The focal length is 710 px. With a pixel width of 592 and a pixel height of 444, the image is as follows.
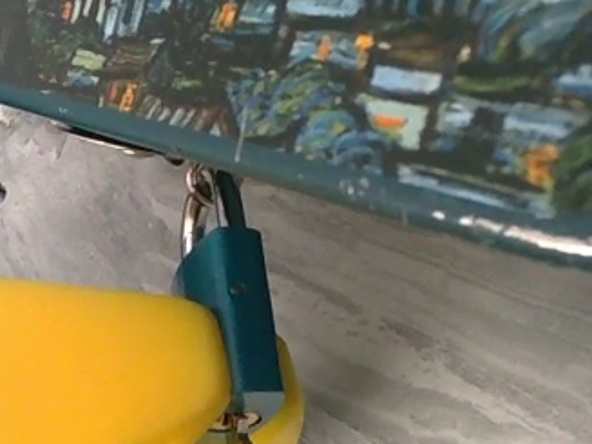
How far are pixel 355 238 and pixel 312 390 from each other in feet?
0.126

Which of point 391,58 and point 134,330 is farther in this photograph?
point 134,330

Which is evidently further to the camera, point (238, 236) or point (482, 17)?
point (238, 236)

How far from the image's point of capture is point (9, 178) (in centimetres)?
30.4

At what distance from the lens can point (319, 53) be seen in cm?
7.0

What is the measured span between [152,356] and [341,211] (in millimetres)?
89

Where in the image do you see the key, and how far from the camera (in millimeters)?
(245,439), 94 millimeters

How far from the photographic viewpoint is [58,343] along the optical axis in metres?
0.084

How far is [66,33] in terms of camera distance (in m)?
0.098

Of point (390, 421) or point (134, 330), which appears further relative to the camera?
point (390, 421)

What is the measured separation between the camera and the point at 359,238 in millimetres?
165

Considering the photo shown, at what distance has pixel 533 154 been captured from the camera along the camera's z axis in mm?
57

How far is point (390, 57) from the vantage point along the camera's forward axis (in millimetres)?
67

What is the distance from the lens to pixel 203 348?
0.293 feet

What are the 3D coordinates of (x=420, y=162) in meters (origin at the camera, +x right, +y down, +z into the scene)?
(0.011, -0.005, 0.064)

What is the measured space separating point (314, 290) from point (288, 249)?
0.54 inches

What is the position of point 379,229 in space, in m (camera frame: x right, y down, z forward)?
(0.018, 0.002, 0.161)
